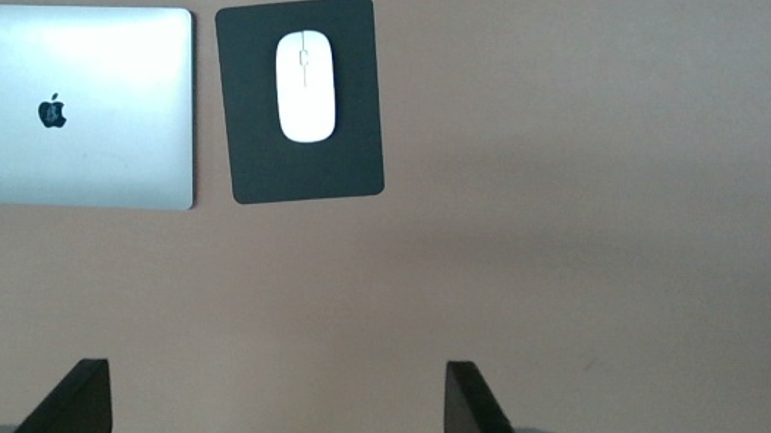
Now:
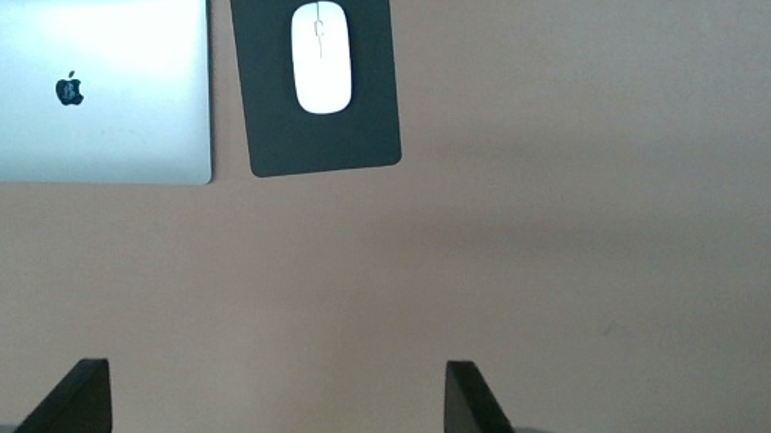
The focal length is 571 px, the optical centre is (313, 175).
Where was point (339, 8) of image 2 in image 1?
[324, 37]
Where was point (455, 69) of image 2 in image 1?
[440, 101]
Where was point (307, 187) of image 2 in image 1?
[289, 215]
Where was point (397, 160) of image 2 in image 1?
[380, 190]
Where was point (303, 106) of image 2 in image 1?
[286, 134]
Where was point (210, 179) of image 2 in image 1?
[192, 205]
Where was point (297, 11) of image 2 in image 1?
[282, 39]
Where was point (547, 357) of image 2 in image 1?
[527, 391]
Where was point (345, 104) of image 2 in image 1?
[329, 134]
